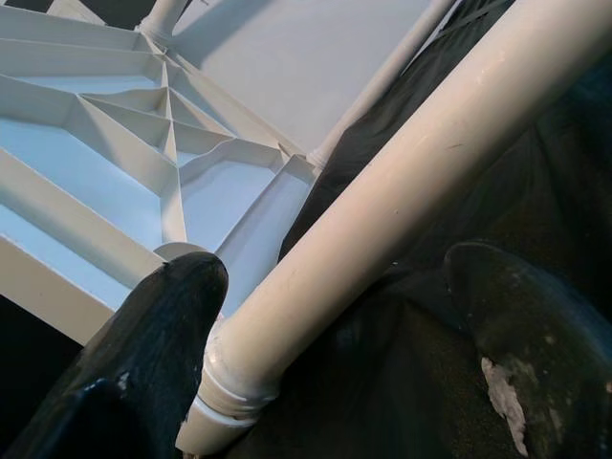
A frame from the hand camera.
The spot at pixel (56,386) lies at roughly 2 in from the camera.
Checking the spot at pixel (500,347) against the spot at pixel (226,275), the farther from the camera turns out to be the spot at pixel (226,275).
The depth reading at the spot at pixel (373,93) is 28 in.
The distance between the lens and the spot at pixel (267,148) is 25 in.
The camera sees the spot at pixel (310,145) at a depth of 28 in.
